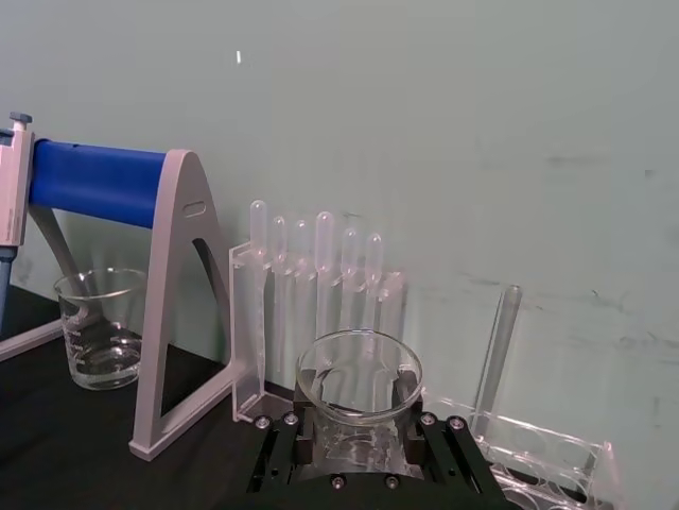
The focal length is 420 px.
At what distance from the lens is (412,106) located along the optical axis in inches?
13.59

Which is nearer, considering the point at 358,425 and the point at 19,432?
the point at 358,425

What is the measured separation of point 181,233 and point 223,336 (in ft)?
0.652

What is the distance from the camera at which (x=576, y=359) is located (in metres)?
0.340

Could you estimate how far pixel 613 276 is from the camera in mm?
312

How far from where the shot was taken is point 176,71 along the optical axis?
0.447 metres

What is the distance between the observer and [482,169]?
1.095 feet

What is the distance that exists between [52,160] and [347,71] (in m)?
0.315

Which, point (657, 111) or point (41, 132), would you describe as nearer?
point (657, 111)

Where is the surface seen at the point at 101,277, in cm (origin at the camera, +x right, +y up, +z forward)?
(-28.6, -2.7, 50.3)

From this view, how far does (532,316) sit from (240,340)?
270 millimetres

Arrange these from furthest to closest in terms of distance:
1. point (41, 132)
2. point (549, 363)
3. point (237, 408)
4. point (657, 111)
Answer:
point (41, 132)
point (237, 408)
point (549, 363)
point (657, 111)

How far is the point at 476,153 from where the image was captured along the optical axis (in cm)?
33.2

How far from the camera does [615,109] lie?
0.934 feet

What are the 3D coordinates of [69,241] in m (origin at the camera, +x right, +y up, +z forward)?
(-0.404, 0.021, 0.626)

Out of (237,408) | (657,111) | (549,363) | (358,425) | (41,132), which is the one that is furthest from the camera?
(41,132)

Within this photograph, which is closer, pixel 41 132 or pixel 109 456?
pixel 109 456

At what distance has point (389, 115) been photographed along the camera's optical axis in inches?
14.00

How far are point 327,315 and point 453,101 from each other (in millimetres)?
233

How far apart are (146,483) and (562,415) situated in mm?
362

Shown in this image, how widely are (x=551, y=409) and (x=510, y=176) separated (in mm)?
204

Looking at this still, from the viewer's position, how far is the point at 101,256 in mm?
604

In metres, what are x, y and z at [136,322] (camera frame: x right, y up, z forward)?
(-0.231, -0.077, 0.478)
